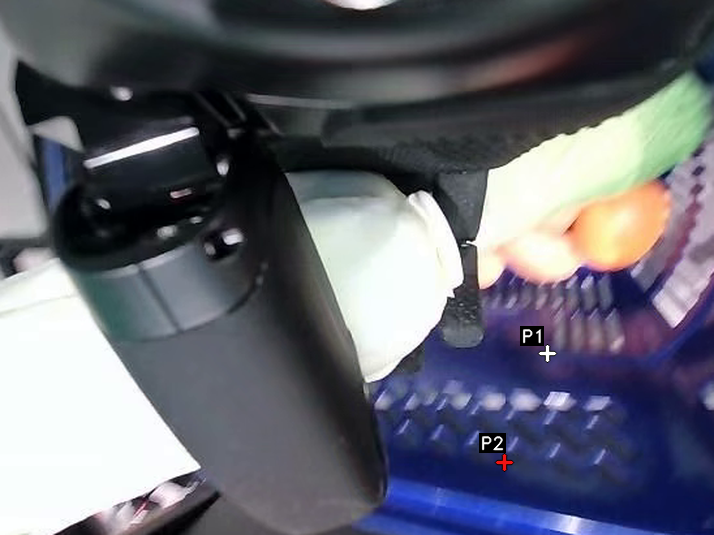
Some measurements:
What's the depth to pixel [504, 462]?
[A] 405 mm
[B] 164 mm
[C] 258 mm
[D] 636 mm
C
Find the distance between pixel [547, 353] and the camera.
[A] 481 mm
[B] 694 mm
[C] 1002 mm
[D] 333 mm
D
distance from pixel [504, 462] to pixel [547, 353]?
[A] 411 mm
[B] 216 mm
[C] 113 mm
C
